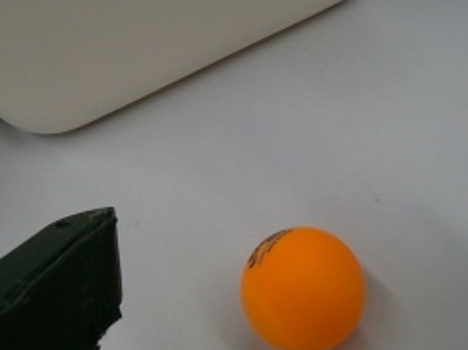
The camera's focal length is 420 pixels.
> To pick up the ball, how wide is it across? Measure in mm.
Approximately 39 millimeters.
